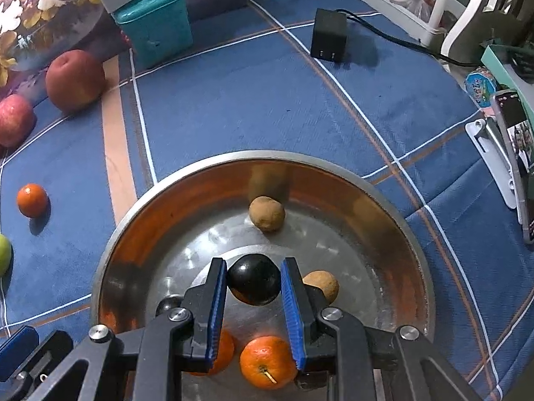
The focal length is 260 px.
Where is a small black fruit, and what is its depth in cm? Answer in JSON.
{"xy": [254, 279], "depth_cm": 10.9}
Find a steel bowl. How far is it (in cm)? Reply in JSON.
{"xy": [401, 230], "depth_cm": 15.1}
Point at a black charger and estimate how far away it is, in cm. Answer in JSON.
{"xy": [329, 36], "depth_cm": 22.5}
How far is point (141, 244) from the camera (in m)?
0.175
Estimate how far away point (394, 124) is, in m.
0.219
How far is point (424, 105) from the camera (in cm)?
22.7
